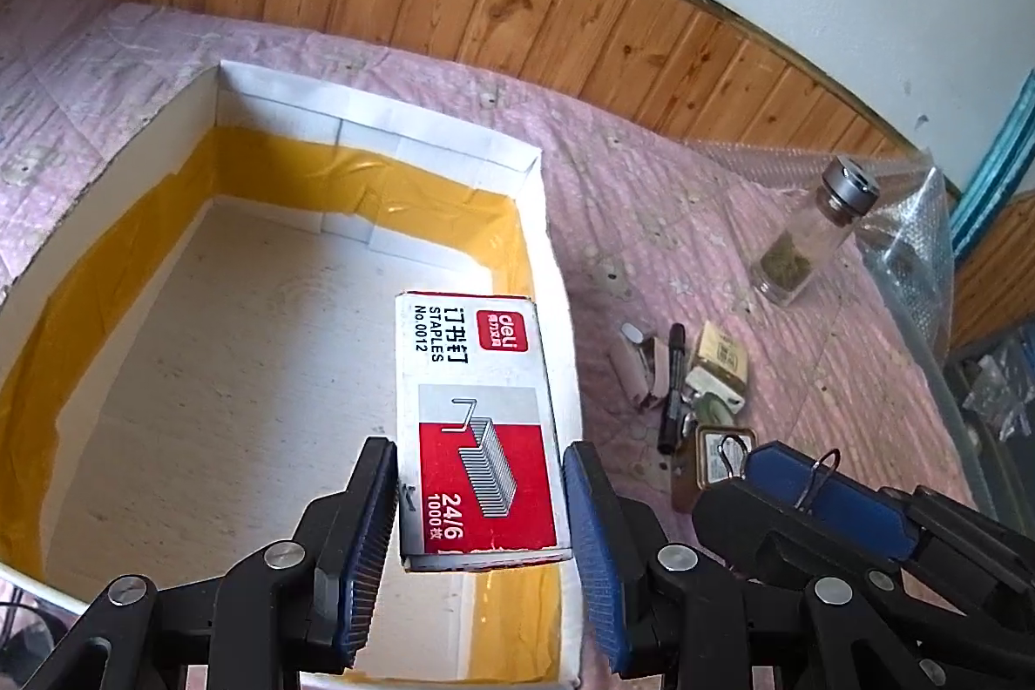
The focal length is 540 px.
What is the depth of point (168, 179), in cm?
27.4
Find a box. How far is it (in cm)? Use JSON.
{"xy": [475, 423], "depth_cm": 12.0}
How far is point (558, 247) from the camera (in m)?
0.481
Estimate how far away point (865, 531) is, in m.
0.114
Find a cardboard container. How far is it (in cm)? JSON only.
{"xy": [185, 368], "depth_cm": 28.4}
